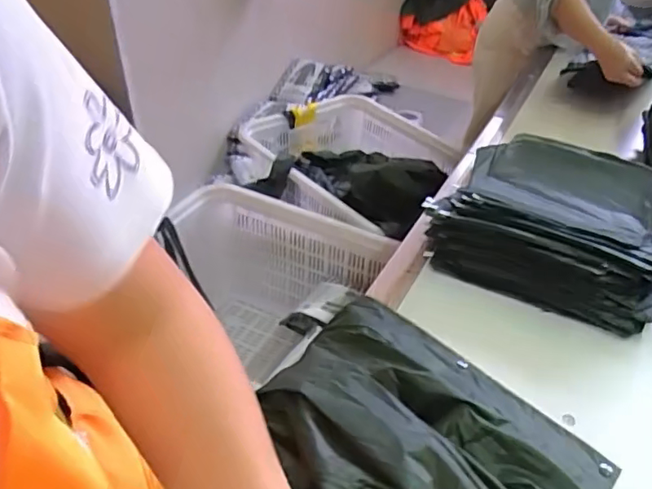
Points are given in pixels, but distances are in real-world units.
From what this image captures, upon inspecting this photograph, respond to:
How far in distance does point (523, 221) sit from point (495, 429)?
0.313m

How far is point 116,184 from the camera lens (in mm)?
279

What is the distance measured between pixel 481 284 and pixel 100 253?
561 millimetres

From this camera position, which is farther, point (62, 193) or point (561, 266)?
point (561, 266)

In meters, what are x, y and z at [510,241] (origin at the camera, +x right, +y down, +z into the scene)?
(0.254, -0.004, 0.716)

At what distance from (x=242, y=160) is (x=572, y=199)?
1.593 m

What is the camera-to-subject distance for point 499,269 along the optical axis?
72.7 cm

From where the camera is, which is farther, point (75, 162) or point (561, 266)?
point (561, 266)

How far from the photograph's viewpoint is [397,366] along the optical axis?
582mm

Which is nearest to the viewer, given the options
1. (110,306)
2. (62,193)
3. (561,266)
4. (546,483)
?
(62,193)

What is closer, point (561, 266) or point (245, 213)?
point (561, 266)

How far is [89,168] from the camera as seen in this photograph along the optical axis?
0.857ft

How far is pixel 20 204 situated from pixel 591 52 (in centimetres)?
132.6

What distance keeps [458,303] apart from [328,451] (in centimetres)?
32.6

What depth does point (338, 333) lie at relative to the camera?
26.28 inches

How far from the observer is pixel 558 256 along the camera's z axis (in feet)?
2.266

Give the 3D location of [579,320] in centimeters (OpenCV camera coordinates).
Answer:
(33.9, 10.2, 68.5)

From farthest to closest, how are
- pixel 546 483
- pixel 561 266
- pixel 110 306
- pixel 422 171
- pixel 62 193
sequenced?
1. pixel 422 171
2. pixel 561 266
3. pixel 546 483
4. pixel 110 306
5. pixel 62 193

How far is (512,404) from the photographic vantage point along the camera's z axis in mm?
581

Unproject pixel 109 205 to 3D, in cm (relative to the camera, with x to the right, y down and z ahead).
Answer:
(-9.9, -1.8, 27.7)

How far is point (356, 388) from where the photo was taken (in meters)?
0.534

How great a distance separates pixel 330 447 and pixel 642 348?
0.429 metres

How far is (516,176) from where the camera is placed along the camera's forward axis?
0.922m
